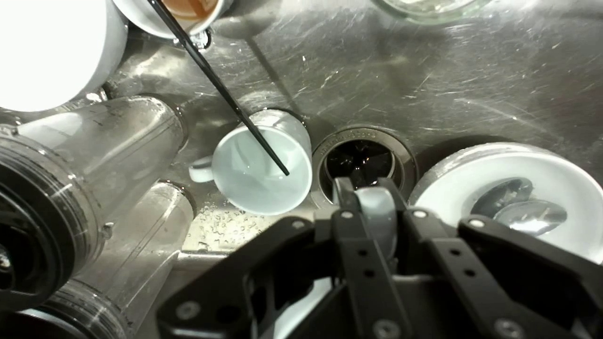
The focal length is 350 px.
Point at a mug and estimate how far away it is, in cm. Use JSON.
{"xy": [266, 192], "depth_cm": 31.6}
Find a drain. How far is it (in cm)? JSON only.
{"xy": [361, 154], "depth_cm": 37.4}
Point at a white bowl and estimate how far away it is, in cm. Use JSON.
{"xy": [63, 36], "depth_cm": 25.0}
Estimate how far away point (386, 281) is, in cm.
8.6
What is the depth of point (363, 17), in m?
0.29
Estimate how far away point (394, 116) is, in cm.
33.5
